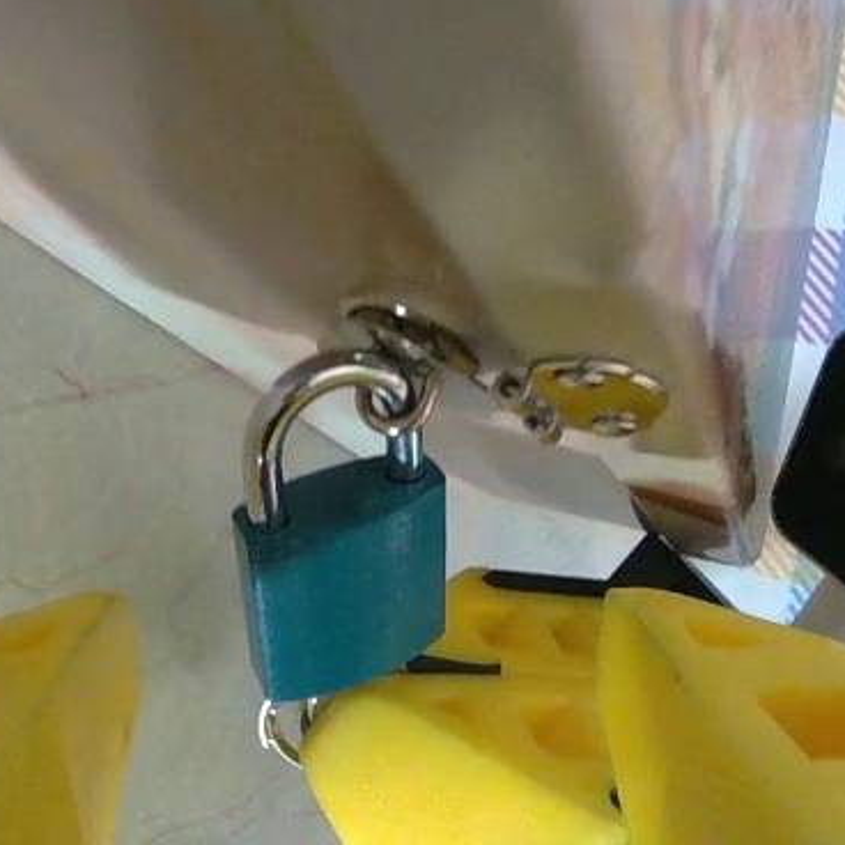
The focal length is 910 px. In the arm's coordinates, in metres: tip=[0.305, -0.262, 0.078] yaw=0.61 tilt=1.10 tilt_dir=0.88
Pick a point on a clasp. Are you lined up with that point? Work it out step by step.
Clasp: pixel (409, 329)
Going straight down, the gripper lands at: (275, 611)
Offset right in the image ≈ 0.008 m
Offset up in the image ≈ 0.031 m
Image right, in the arm's axes = (cos(yaw), sin(yaw)) = (cos(0.61), sin(0.61)) = (0.820, 0.573)
Image up, in the arm's axes = (-sin(yaw), cos(yaw)) = (-0.573, 0.820)
Move = offset right × image right + offset up × image up = 0.008 × (0.820, 0.573) + 0.031 × (-0.573, 0.820) = (-0.011, 0.030) m
Goal = tip + move = (0.305, -0.262) + (-0.011, 0.030) = (0.294, -0.232) m
Length of the move = √((-0.011)² + 0.030²) = 0.032 m
Lined up (within 0.02 m)? 0.032 ≥ 0.02, so no
